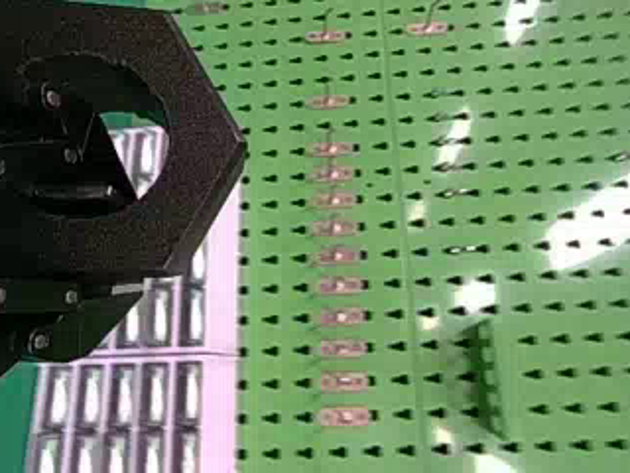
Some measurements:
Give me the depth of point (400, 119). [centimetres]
77.7
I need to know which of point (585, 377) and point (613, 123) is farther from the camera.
point (613, 123)
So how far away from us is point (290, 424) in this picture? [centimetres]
63.7
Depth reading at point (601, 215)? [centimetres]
70.4
